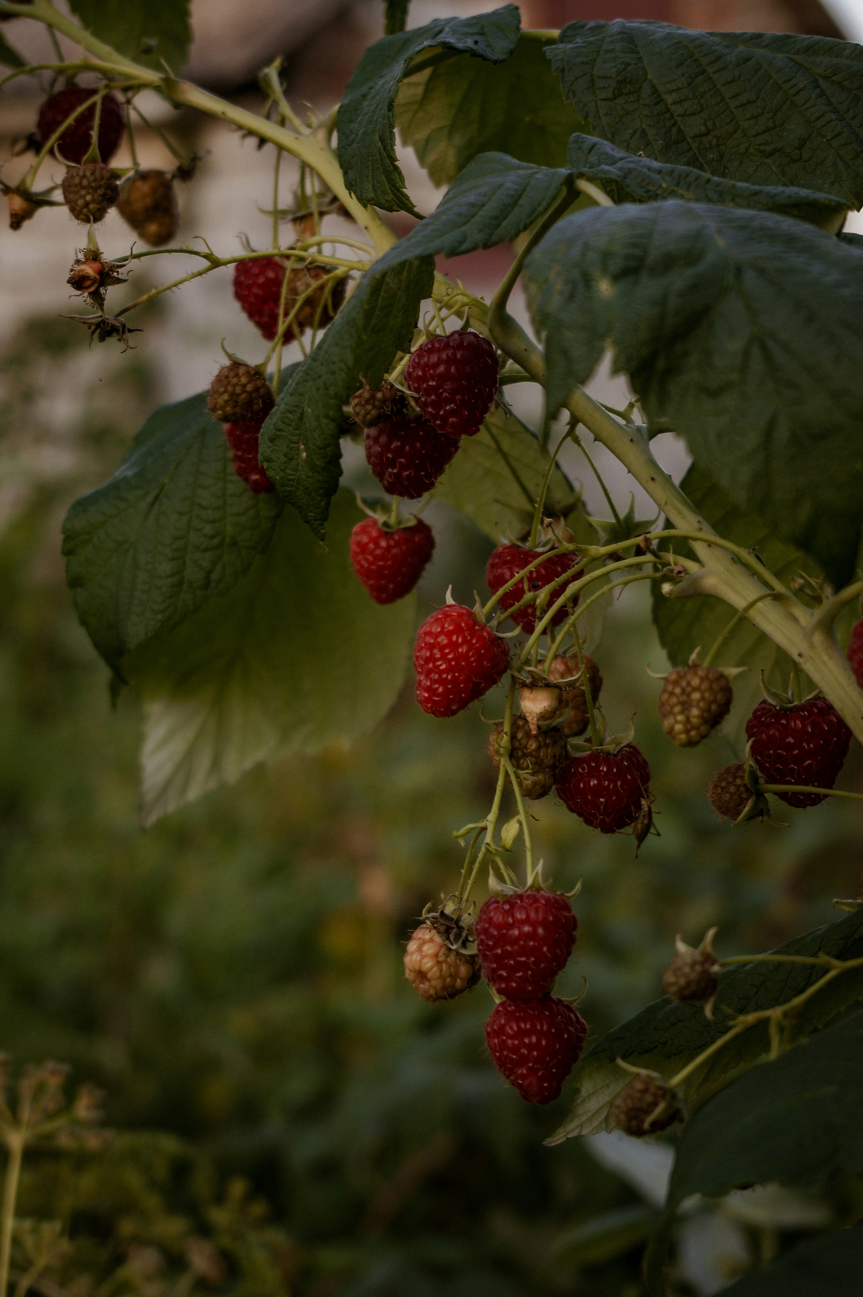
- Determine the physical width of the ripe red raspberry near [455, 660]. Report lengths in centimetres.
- About 1.7 centimetres.
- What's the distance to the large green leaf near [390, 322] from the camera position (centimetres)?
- About 29.5 centimetres.
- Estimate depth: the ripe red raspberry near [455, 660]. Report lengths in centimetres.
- About 31.3 centimetres.
